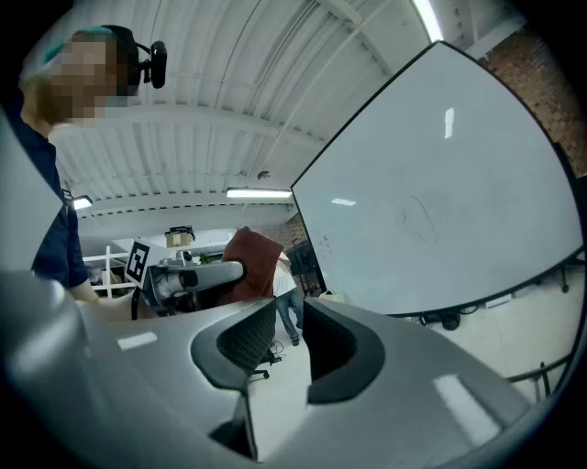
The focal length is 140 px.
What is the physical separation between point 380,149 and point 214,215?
11.283ft

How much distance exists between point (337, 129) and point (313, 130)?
1.358 feet

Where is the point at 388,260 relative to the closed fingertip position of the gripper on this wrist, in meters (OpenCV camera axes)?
(0.404, 0.053, 0.364)

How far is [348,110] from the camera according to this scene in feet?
4.894

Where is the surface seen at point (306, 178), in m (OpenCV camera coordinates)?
(0.118, -0.344, 0.815)

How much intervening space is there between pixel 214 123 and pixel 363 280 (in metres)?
1.997

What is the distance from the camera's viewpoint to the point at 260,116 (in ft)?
4.825

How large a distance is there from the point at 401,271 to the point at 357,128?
24.68 inches

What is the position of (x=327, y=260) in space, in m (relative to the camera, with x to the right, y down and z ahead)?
(0.223, 0.150, 0.745)

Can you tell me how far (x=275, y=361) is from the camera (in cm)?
131.7

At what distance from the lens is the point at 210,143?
1.610m

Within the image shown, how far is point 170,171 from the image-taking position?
5.734 feet

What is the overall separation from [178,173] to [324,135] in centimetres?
248.7

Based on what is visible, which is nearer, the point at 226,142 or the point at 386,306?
the point at 386,306

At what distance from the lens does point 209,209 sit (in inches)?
120.69

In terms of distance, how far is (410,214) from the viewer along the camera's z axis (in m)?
0.389

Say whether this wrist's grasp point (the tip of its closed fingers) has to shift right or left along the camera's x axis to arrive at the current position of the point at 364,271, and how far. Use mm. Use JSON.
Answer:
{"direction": "right", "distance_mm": 352}

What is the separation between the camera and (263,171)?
2.440 m

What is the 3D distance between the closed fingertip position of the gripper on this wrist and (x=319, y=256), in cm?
71.9

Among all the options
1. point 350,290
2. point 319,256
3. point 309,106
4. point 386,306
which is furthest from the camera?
point 309,106

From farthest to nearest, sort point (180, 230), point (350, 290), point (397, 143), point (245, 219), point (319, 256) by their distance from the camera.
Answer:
1. point (245, 219)
2. point (180, 230)
3. point (319, 256)
4. point (350, 290)
5. point (397, 143)

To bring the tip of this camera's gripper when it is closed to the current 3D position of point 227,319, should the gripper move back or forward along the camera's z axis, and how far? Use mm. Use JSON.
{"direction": "back", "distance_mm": 39}

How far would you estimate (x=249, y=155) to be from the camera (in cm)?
203.8

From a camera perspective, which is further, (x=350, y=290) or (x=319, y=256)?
(x=319, y=256)

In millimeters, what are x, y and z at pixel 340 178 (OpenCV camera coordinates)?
(255, -268, 617)

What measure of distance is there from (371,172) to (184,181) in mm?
2798

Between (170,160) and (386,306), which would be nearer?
(386,306)
